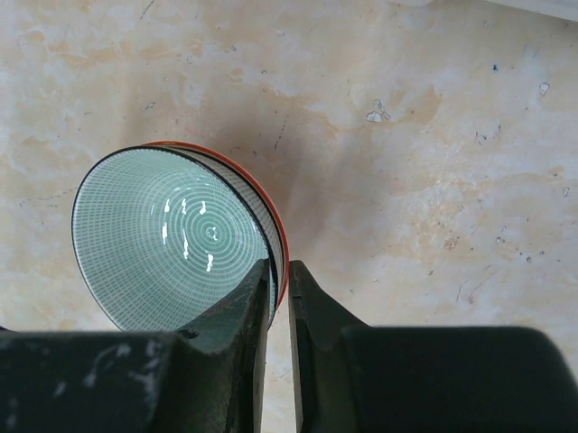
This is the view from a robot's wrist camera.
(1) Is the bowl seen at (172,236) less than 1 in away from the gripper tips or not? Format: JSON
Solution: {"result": false}
